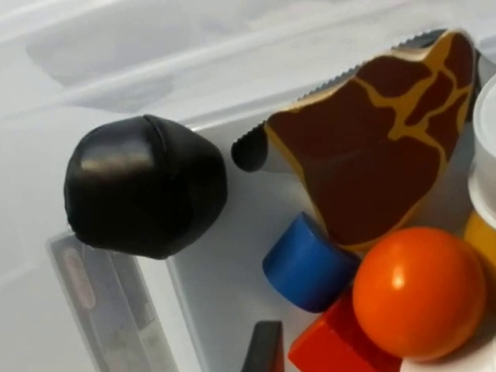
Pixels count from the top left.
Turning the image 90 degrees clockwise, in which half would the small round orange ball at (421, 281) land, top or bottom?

Bottom

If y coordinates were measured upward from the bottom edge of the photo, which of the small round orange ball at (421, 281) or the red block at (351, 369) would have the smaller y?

The red block

